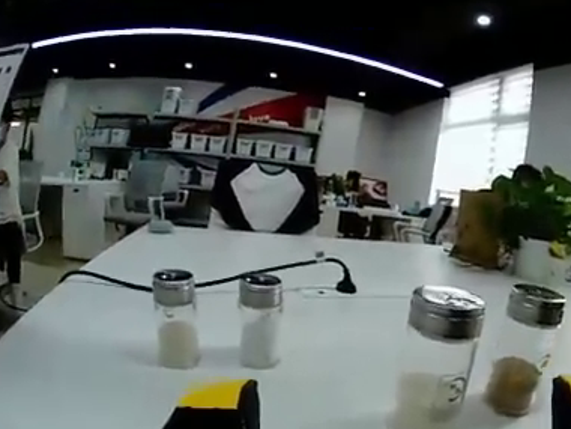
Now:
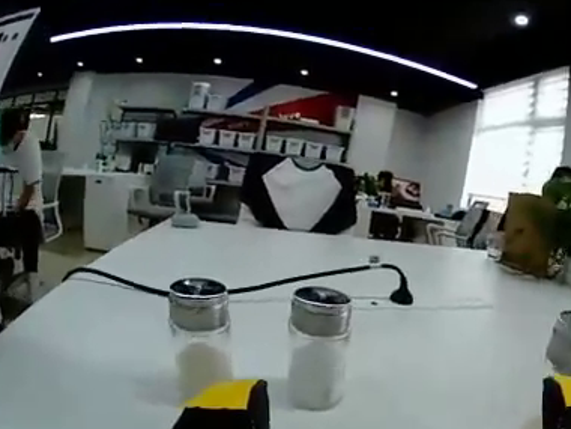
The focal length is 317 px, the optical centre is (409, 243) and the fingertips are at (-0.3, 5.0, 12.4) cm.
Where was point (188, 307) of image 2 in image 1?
[166, 288]
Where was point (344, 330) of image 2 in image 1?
[278, 304]
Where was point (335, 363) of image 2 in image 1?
[272, 330]
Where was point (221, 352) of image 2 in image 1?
[191, 326]
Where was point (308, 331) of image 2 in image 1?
[250, 306]
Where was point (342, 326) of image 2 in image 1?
[276, 301]
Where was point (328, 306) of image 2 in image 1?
[266, 287]
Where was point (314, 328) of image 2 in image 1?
[254, 303]
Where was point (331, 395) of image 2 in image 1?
[270, 356]
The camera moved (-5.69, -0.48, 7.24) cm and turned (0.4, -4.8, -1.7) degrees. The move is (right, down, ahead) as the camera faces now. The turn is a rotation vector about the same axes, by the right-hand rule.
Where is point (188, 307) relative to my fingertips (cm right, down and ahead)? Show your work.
Match in image 1: (166, 288)
Lens distortion: large, but it mostly cancels out here
Corrected for the turn = (166, 288) rotated by (-0.4, 4.8, 1.7) degrees = (204, 281)
Shift in y = 281 − 307 = -26 px
Pixels from centre = 281 − 243 = 38 px
Depth = (focal length × move down − pixels from centre × move ahead) ÷ shift = (317 × (-0.48) − 38 × 7.24) ÷ (-26) = (-152.16 − 275.12) ÷ (-26) = -427.28 ÷ (-26) = 16.4 cm
Right of the camera ≈ -14.2 cm
Down from the camera ≈ 4.1 cm
Offset = (right, down, depth) − fingertips = (-14.2, 4.1, 16.4) − (-0.3, 5.0, 12.4) = (-13.9, -0.9, 4.0) cm
Between the fingers? no
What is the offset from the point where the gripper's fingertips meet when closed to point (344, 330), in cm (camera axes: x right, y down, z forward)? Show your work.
Match in image 1: (278, 304)
Lens distortion: too large to triangulate
Depth by eye ≈ 21.3 cm
Right of the camera ≈ -4.5 cm
Down from the camera ≈ 6.1 cm
Offset = (right, down, depth) − fingertips = (-4.5, 6.1, 21.3) − (-0.3, 5.0, 12.4) = (-4.2, 1.1, 8.9) cm
Between the fingers? no
